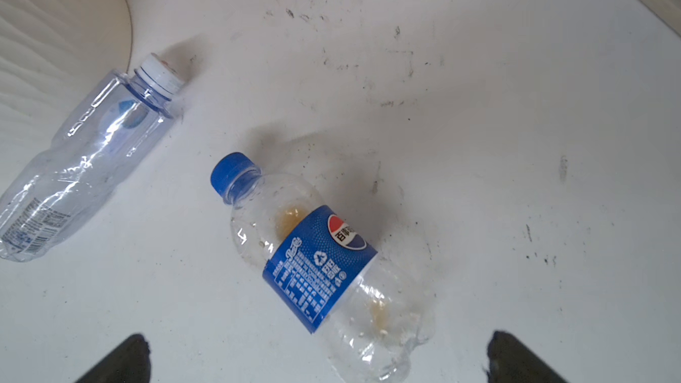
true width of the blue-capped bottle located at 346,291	5.4 centimeters
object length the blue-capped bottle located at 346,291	15.5 centimeters
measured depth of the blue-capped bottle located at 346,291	17.5 centimeters
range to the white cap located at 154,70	25.6 centimeters
